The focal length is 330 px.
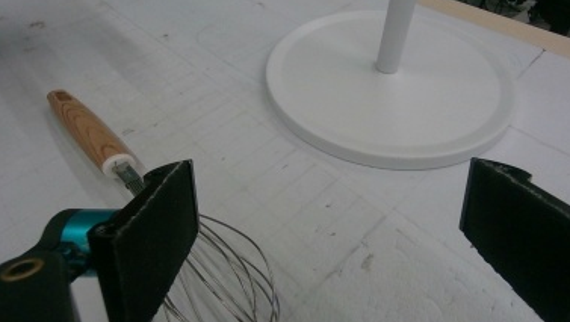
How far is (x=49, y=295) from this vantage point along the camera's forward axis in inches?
2.08

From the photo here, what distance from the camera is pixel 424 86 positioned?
0.26 meters

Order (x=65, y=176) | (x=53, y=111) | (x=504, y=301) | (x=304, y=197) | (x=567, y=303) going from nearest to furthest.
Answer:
(x=567, y=303) < (x=504, y=301) < (x=304, y=197) < (x=65, y=176) < (x=53, y=111)

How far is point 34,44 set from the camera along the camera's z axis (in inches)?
13.68

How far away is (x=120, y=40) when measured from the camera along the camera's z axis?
0.35 metres

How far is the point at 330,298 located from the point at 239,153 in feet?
0.38

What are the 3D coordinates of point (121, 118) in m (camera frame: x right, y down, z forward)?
(-0.130, -0.034, 0.264)

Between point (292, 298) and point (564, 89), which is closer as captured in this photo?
point (292, 298)

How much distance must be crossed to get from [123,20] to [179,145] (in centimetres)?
22.7

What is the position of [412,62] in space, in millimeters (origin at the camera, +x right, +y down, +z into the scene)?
(111, -85, 282)

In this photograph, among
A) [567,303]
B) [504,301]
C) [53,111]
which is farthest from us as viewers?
[53,111]

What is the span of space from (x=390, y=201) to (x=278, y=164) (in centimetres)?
7.7

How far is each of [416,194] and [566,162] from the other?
0.11 m

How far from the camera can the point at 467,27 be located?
13.44 inches

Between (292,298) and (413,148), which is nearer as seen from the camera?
(292,298)

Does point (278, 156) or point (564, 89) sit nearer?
point (278, 156)

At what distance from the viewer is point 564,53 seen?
0.30 m

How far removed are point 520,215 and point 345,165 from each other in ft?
0.48

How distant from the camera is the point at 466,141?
0.22 m

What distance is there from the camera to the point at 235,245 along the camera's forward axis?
0.19m

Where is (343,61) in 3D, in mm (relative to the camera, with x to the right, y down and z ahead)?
(52, -88, 287)

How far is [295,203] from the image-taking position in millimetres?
204

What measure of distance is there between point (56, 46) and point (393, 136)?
0.35 meters
